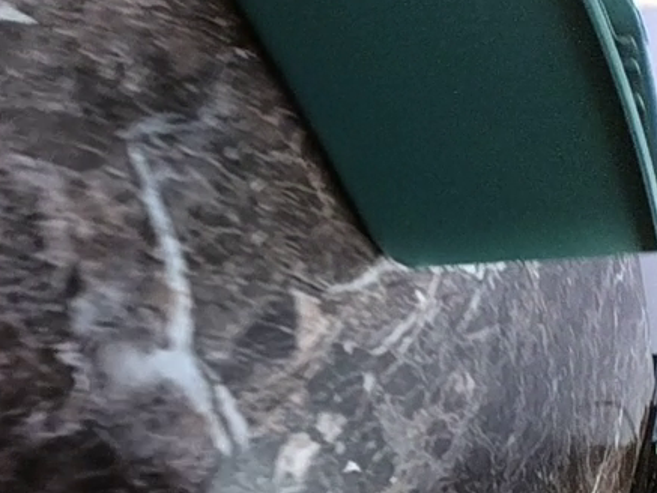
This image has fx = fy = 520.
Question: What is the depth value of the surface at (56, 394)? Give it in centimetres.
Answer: 8.1

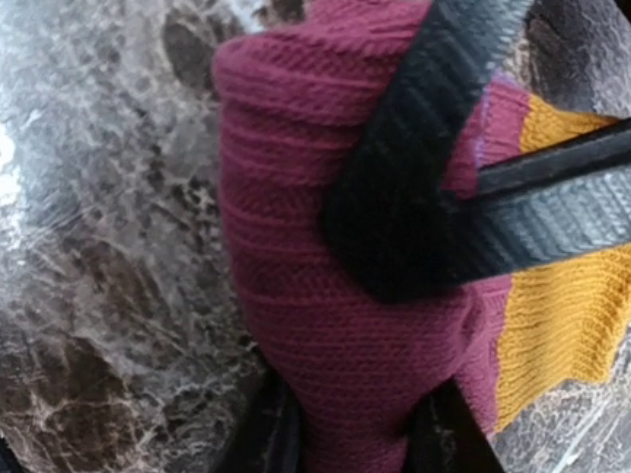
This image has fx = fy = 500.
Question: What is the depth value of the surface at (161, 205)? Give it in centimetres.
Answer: 8.0

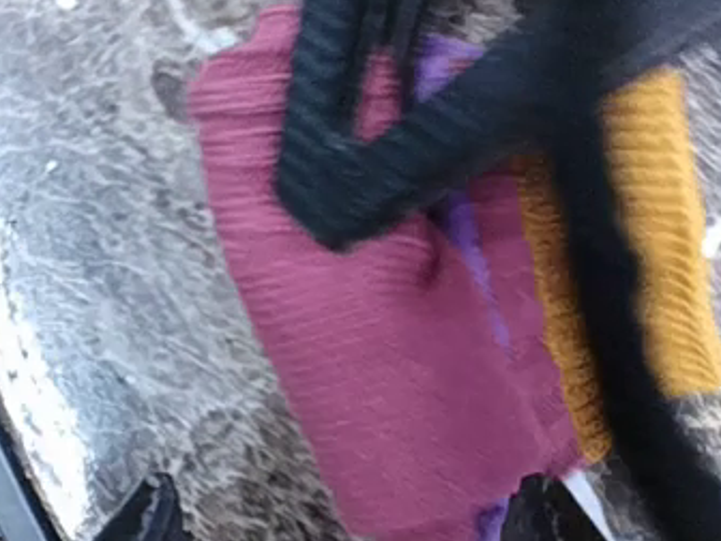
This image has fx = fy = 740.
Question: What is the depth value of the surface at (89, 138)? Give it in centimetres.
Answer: 13.1

